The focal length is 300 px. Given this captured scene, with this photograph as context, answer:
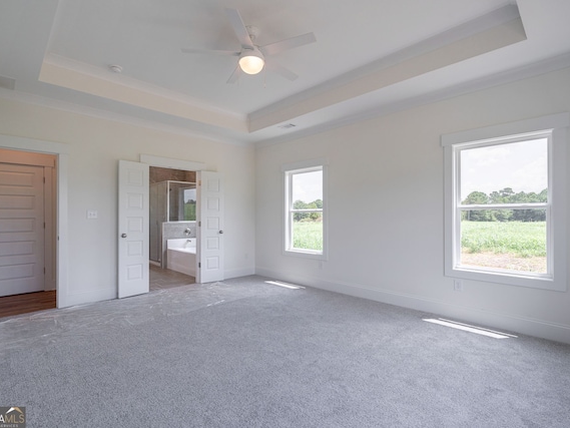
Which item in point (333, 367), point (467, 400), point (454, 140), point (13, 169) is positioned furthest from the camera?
point (13, 169)

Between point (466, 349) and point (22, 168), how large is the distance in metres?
6.33

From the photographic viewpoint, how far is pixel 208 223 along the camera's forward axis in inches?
213

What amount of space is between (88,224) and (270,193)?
10.0 feet

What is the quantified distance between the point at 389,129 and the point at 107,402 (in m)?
4.15

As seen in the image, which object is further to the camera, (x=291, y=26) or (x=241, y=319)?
(x=241, y=319)

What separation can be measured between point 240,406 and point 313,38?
2783mm

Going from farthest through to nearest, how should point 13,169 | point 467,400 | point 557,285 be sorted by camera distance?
point 13,169
point 557,285
point 467,400

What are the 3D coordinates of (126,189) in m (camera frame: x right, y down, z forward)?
(-2.35, -0.36, 4.41)

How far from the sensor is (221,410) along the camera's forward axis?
1.86 metres

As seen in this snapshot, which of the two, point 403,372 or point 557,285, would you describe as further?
point 557,285

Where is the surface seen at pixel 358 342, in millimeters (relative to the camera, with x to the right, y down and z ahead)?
(699, 1227, 2865)

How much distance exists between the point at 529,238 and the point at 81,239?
542cm

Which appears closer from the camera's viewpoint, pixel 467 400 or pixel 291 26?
pixel 467 400

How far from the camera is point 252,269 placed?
20.2 ft

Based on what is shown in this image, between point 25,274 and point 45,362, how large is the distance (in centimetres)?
304

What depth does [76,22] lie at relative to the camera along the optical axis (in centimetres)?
271

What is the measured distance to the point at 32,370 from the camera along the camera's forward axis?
2307 millimetres

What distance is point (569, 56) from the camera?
2.80 metres

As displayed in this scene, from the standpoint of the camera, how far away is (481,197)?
3445mm

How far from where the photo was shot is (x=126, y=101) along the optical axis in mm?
3889

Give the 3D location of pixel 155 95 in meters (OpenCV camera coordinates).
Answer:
(-1.81, -1.66, 4.17)

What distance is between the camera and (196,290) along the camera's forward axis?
4.84m
